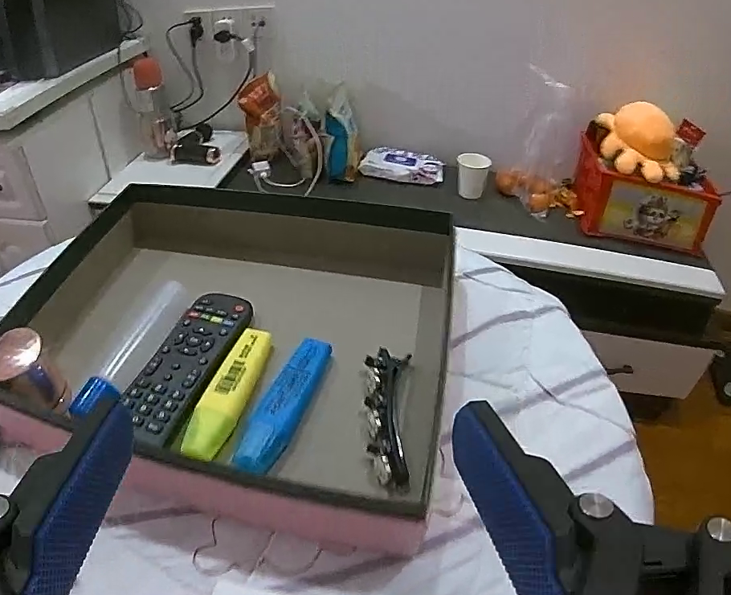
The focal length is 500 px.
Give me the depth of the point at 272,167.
118.5 cm
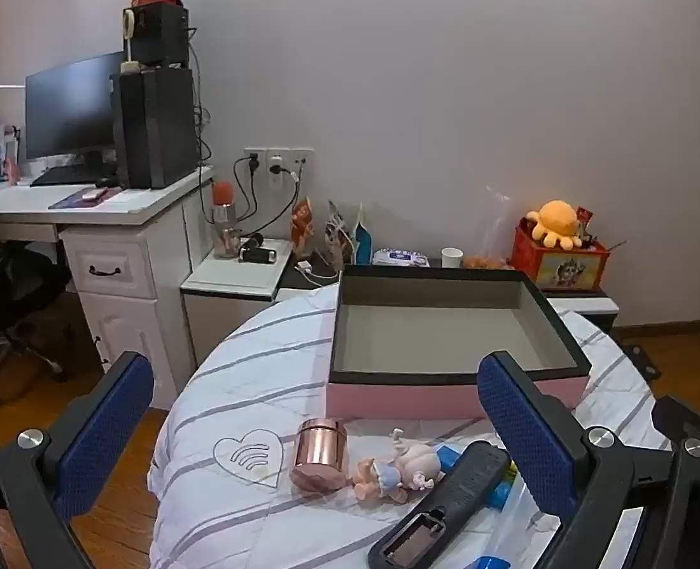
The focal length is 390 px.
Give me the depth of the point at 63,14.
102.8 cm
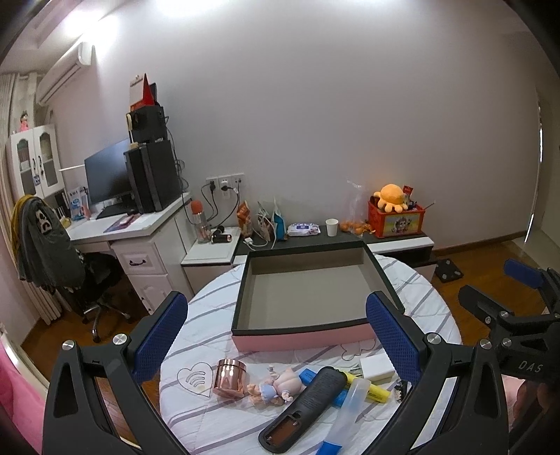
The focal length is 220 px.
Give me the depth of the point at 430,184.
122.8 cm
